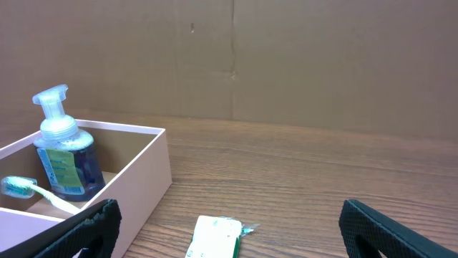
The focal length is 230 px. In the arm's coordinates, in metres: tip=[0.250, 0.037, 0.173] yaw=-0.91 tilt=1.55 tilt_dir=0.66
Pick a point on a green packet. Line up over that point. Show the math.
Green packet: pixel (214, 237)
Going straight down, the gripper lands: below the picture
Offset right in the picture: about -0.014 m
Offset up in the picture: about 0.119 m
Picture right, in the arm's axes = (cos(yaw), sin(yaw)) = (cos(-0.91), sin(-0.91)) = (0.614, -0.790)
Picture up, in the arm's axes = (-sin(yaw), cos(yaw)) = (0.790, 0.614)
Move = offset right * picture right + offset up * picture up = -0.014 * (0.614, -0.790) + 0.119 * (0.790, 0.614) = (0.085, 0.084) m
Goal = tip + move = (0.250, 0.037) + (0.085, 0.084) = (0.335, 0.121) m
Distance to move = sqrt(0.085^2 + 0.084^2) = 0.120 m
Already lined up (within 0.02 m)? 0.120 >= 0.02, so no
